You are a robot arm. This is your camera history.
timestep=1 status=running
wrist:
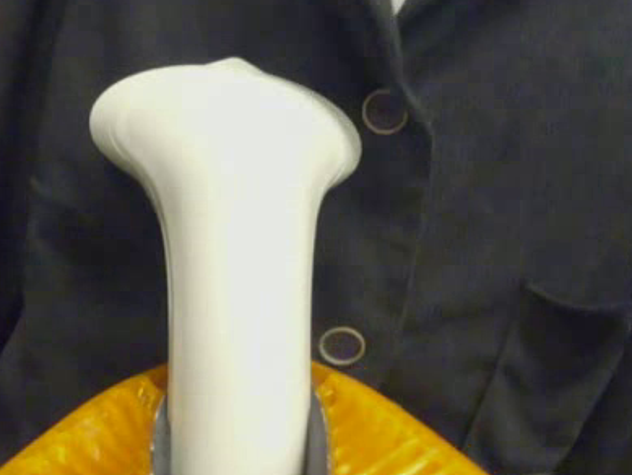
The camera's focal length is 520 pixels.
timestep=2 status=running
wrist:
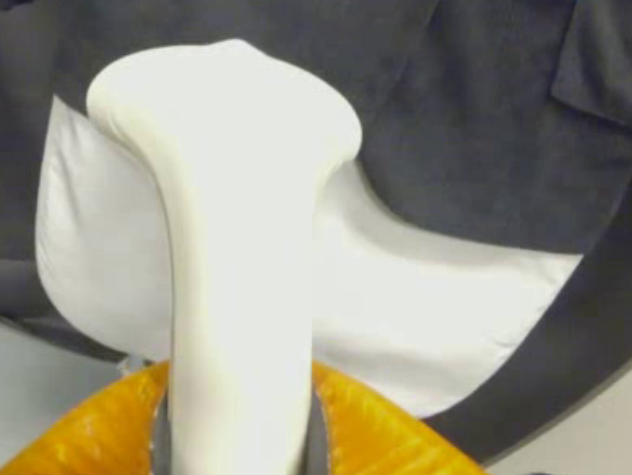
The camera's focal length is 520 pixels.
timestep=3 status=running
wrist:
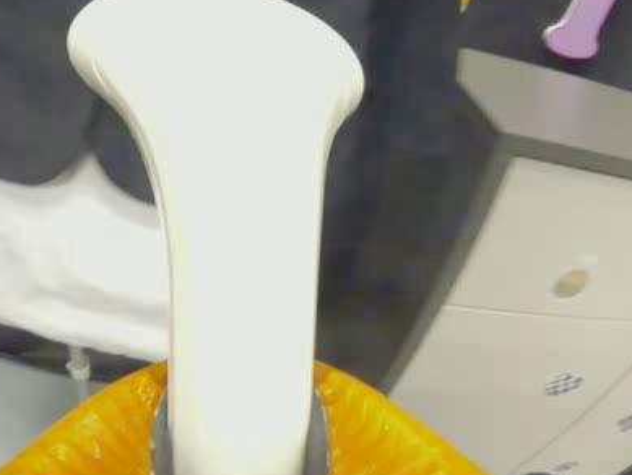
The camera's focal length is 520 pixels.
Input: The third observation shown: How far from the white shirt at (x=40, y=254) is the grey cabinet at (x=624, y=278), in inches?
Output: Approx. 19.6 inches.
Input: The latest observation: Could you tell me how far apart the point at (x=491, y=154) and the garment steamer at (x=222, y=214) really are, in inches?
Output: Approx. 10.5 inches.
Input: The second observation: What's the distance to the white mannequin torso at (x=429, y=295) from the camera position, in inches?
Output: Approx. 11.9 inches.
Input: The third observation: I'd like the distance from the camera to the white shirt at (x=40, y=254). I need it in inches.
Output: Approx. 15.0 inches.
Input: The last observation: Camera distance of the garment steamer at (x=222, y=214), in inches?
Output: Approx. 5.0 inches.
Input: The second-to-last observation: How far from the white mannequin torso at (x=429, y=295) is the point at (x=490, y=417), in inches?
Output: Approx. 11.3 inches.
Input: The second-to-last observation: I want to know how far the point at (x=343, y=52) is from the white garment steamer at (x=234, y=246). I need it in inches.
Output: Approx. 5.4 inches.
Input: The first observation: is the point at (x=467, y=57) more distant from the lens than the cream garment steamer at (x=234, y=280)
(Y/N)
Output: Y.
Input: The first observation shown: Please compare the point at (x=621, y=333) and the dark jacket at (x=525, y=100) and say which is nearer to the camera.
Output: The dark jacket at (x=525, y=100).
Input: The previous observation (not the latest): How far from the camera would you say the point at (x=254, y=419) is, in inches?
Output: Approx. 4.4 inches.
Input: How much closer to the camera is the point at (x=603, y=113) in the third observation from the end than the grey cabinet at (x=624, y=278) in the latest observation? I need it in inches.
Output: 6.3 inches.
